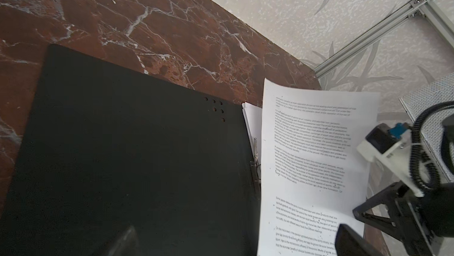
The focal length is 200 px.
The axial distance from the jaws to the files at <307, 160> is 22.0 centimetres.
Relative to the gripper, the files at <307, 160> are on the right.
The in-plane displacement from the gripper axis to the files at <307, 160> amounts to 12.8 centimetres right and 12.5 centimetres down.
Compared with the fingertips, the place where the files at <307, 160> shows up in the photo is higher.
